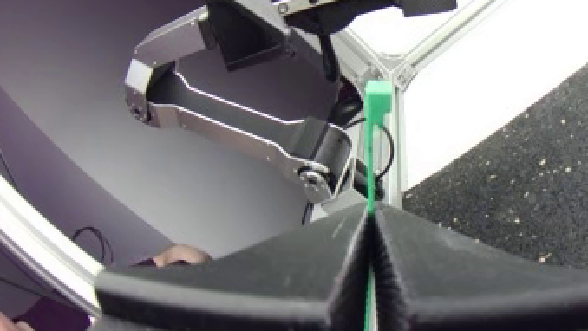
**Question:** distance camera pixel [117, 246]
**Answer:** 133.0 cm or so.

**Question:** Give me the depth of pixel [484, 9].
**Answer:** Pixel [484, 9] sits about 66.4 cm away.

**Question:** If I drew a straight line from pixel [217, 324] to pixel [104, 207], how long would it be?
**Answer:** It comes to 148.2 cm.

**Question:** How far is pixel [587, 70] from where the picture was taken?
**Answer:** Pixel [587, 70] sits about 34.5 cm away.

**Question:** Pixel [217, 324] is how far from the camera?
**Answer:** Approximately 4.2 cm.

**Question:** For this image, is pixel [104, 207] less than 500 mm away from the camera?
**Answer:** no

